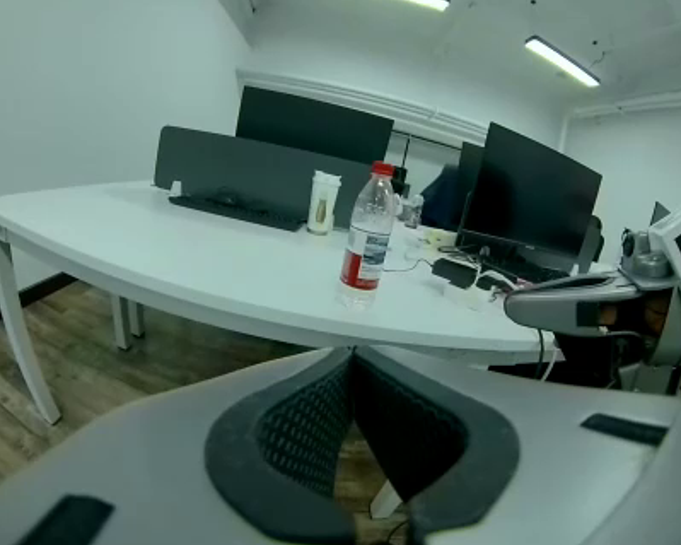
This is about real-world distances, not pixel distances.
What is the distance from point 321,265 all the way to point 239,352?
3.227 ft

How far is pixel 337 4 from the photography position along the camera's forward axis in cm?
224.8

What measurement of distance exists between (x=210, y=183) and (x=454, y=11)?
3469 mm

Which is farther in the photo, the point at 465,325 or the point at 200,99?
the point at 200,99

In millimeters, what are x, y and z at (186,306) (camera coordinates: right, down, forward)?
(-239, 60, 376)

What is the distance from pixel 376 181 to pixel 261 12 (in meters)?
4.074

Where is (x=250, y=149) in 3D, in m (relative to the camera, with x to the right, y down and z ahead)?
(-0.311, -0.408, 0.781)

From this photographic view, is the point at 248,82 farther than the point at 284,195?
Yes

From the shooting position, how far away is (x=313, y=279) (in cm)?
48.7

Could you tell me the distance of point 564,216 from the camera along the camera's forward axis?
76.2 cm

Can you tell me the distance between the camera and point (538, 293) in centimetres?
14.6

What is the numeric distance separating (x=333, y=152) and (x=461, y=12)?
3.099 metres

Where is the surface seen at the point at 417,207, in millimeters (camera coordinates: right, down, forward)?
(411, -339, 1308)

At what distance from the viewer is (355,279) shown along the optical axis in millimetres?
394

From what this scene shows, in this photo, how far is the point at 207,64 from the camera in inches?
73.32

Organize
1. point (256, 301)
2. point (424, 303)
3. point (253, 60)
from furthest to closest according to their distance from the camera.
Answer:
point (253, 60), point (424, 303), point (256, 301)

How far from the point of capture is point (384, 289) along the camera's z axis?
1.682 feet

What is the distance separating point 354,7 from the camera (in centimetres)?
228.4

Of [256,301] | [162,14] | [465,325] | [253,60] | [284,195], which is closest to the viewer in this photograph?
[256,301]

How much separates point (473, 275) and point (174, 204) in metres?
0.877

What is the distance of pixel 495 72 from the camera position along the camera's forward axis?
2679 millimetres

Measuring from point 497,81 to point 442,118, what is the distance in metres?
1.125

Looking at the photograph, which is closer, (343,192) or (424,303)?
(424,303)
